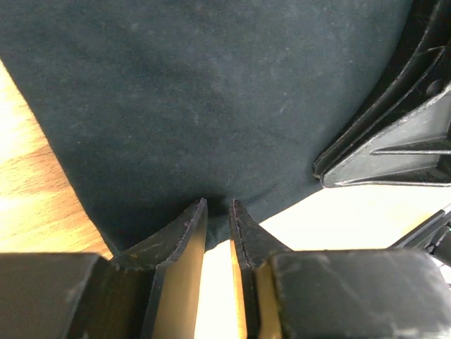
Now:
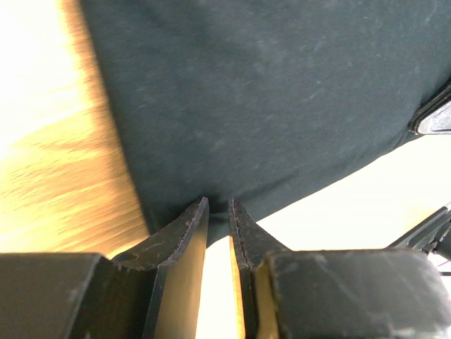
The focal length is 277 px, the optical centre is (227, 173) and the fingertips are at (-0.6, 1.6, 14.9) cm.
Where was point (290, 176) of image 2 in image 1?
[267, 191]
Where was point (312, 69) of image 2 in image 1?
[277, 81]
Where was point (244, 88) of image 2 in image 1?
[202, 109]
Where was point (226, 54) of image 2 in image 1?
[175, 77]
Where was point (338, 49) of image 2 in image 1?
[305, 59]
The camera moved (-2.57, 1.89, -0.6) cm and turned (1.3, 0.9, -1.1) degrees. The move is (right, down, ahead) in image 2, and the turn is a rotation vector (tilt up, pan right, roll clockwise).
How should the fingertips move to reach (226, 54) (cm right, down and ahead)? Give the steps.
In image 1: (175, 77)
Lens distortion: small
Corrected for the turn = (175, 77) rotated by (-1.3, -0.9, 1.1) degrees = (173, 83)
Parallax in x = 173 - 226 = -53 px
Pixels from centre = 173 - 227 = -54 px
Depth = (focal length × move right - pixels from centre × move ahead) / parallax = (277 × (-2.57) - (-54) × (-0.6)) / (-53) = (-711.89 - 32.4) / (-53) = -744.29 / (-53) = 14.0 cm
Right of the camera = (x - centre x) × depth / focal length = (226 - 227) × 14.0 / 277 = -0.1 cm
Down from the camera = (y - centre y) × depth / focal length = (54 - 173) × 14.0 / 277 = -6.0 cm
Offset = (right, down, depth) - fingertips = (-0.1, -6.0, 14.0) - (-0.6, 1.6, 14.9) = (0.5, -7.6, -0.9) cm
Would the fingertips close on that exact spot? no
